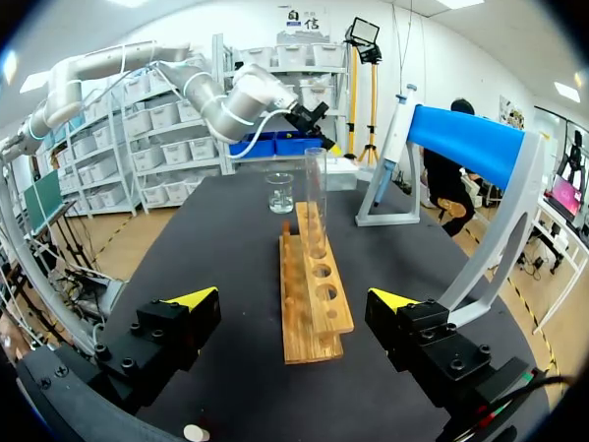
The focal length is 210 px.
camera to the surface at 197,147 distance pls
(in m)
It's roughly 1.82 metres from the lens.
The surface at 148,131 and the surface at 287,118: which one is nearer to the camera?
Should be the surface at 287,118.
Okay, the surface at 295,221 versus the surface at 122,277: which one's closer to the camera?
Should be the surface at 295,221.
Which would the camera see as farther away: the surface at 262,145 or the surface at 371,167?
My answer is the surface at 262,145.
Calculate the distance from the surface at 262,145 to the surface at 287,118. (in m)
Just about 1.32 metres.
